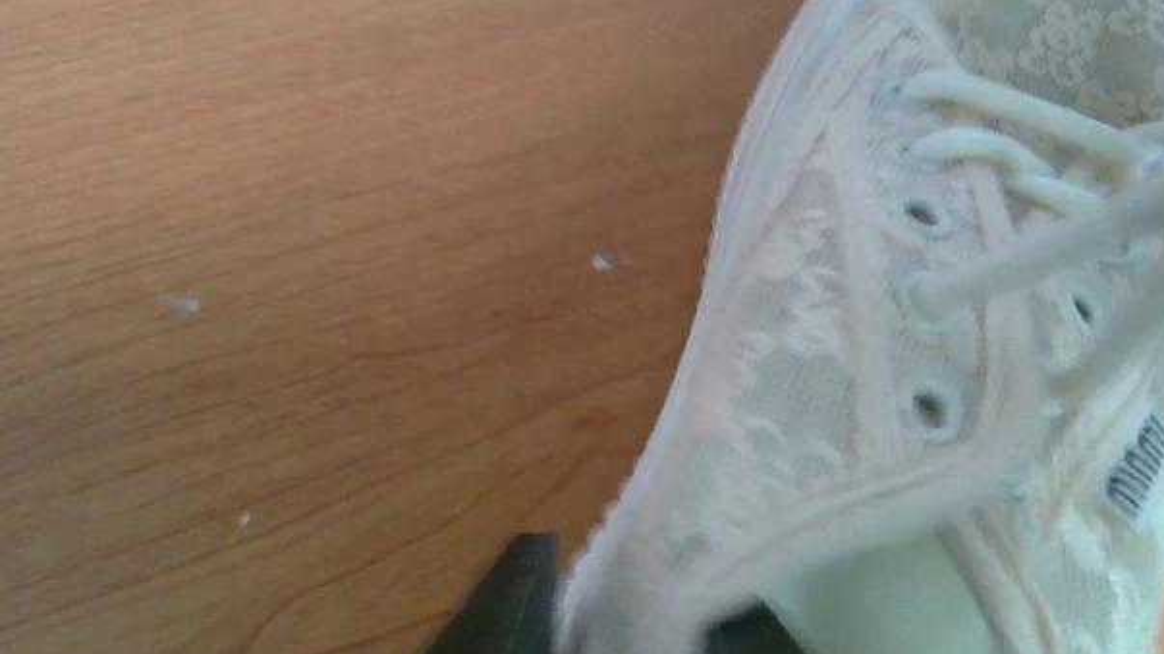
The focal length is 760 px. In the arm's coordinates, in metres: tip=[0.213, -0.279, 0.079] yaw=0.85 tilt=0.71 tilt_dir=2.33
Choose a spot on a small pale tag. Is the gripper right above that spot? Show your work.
Small pale tag: pixel (1139, 479)
Spot straight below the gripper: (616, 580)
Error right in the image ≈ 0.075 m
Error up in the image ≈ 0.013 m
Image right, in the arm's axes = (cos(yaw), sin(yaw)) = (cos(0.85), sin(0.85)) = (0.660, 0.751)
Image up, in the arm's axes = (-sin(yaw), cos(yaw)) = (-0.751, 0.660)
Move = error right * image right + error up * image up = 0.075 * (0.660, 0.751) + 0.013 * (-0.751, 0.660) = (0.040, 0.065) m
Target = tip + move = (0.213, -0.279) + (0.040, 0.065) = (0.253, -0.214) m
Distance to move = sqrt(0.040^2 + 0.065^2) = 0.076 m
Lined up (within 0.02 m)? 0.076 >= 0.02, so no
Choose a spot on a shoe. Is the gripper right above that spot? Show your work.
Shoe: pixel (923, 440)
Spot straight below the gripper: (616, 580)
Error right in the image ≈ 0.039 m
Error up in the image ≈ 0.017 m
Image right, in the arm's axes = (cos(yaw), sin(yaw)) = (cos(0.85), sin(0.85)) = (0.660, 0.751)
Image up, in the arm's axes = (-sin(yaw), cos(yaw)) = (-0.751, 0.660)
Move = error right * image right + error up * image up = 0.039 * (0.660, 0.751) + 0.017 * (-0.751, 0.660) = (0.013, 0.041) m
Target = tip + move = (0.213, -0.279) + (0.013, 0.041) = (0.226, -0.238) m
Distance to move = sqrt(0.013^2 + 0.041^2) = 0.043 m
Lined up (within 0.02 m)? 0.043 >= 0.02, so no
